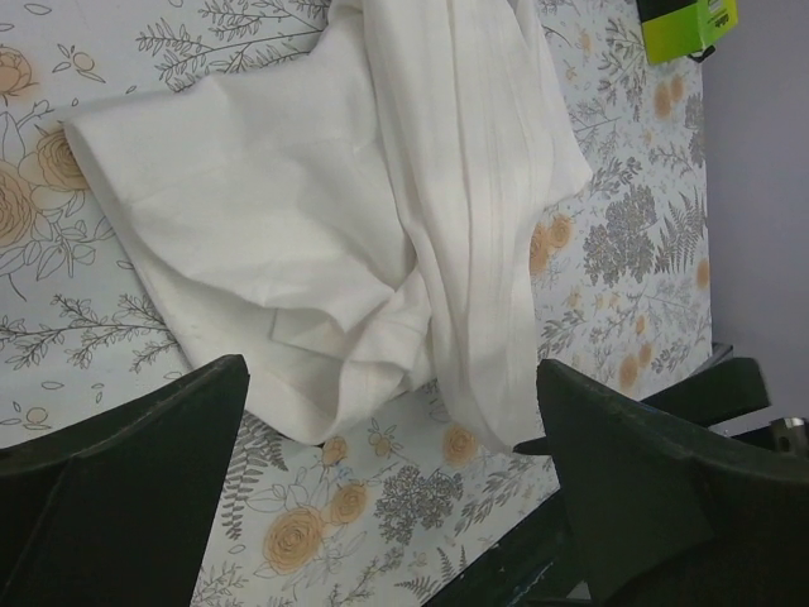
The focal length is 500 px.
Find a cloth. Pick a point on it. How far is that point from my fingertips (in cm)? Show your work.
Where the fingertips would meet: pixel (390, 368), depth ≈ 14.9 cm
Cloth: pixel (333, 234), depth ≈ 29.6 cm
Ahead = object depth - fingertip depth = 29.6 - 14.9 = 14.7 cm
Right of the fingertips ≈ -3.5 cm
Down from the fingertips ≈ -6.2 cm
Distance = √(ahead² + right² + down²) = √(14.7² + (-3.5)² + (-6.2)²) = 16.3 cm
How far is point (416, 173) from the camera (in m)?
0.290
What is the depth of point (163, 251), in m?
0.236
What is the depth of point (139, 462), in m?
0.088
